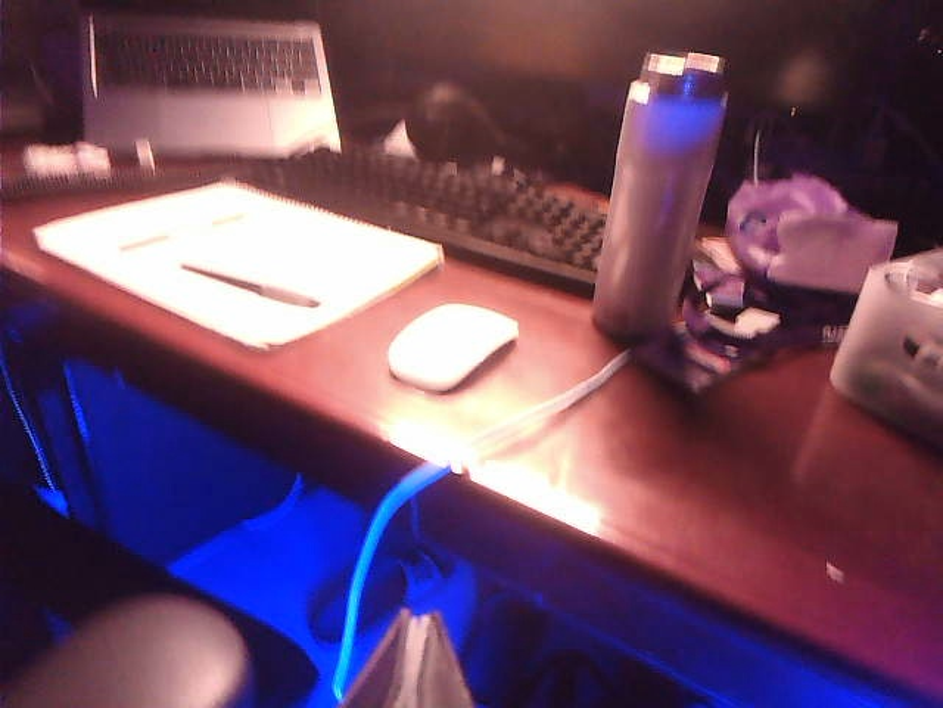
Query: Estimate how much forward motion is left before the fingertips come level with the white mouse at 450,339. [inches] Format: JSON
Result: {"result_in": 14.3}
